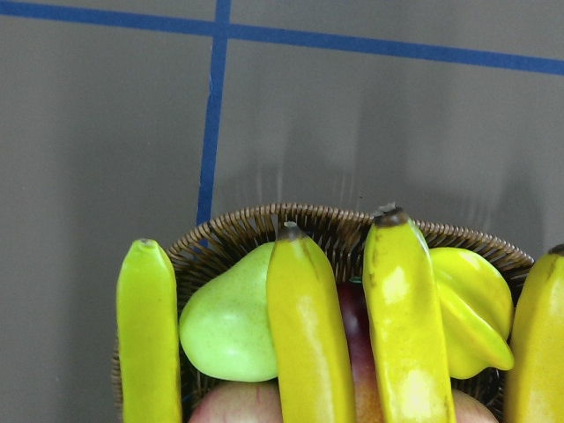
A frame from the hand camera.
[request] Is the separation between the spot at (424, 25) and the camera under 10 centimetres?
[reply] no
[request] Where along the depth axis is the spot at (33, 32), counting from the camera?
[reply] 27.9 centimetres
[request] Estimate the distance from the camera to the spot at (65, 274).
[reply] 30.0 centimetres
